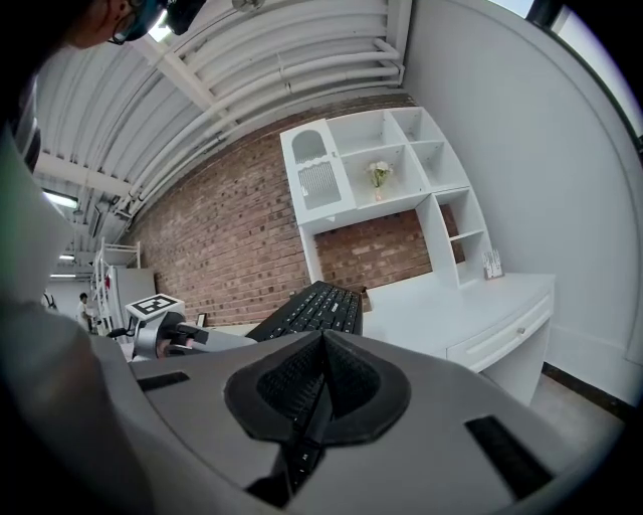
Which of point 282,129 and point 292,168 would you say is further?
point 282,129

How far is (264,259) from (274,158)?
2.920 ft

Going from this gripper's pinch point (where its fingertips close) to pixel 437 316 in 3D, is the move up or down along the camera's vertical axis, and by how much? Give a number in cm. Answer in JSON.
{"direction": "down", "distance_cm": 17.8}

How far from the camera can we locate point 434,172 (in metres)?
0.866

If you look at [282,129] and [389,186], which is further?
[282,129]

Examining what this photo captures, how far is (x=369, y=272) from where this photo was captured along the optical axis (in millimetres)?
997

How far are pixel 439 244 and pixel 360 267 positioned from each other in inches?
19.95

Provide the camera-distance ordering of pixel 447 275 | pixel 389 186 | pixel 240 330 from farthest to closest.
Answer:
pixel 240 330, pixel 389 186, pixel 447 275

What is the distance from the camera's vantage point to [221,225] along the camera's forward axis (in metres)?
1.223

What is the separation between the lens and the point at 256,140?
1.244 meters

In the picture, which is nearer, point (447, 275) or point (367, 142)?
point (447, 275)

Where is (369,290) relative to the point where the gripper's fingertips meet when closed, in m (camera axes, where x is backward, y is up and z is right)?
(-0.810, -0.164, 0.295)

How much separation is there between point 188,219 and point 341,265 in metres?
1.690

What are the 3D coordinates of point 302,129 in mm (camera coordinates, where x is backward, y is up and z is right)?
(-795, 799, -129)

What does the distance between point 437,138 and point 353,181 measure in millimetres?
648

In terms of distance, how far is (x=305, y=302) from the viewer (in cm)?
31.9

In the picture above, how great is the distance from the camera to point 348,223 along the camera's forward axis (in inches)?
36.85

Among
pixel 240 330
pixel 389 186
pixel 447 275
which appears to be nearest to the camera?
pixel 447 275

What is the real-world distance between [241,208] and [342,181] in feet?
3.059

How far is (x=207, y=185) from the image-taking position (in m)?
1.309

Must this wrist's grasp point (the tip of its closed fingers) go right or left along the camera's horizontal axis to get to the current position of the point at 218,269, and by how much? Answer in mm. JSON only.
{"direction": "left", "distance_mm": 927}

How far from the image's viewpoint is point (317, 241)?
1.067 metres

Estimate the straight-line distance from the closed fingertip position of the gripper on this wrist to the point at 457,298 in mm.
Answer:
763

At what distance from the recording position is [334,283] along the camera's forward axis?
1034 mm

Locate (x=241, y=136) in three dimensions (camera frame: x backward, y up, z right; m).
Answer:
(-1.295, 1.308, -0.895)

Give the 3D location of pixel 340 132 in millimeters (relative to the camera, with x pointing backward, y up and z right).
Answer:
(-889, 861, 118)

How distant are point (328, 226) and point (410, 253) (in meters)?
0.593
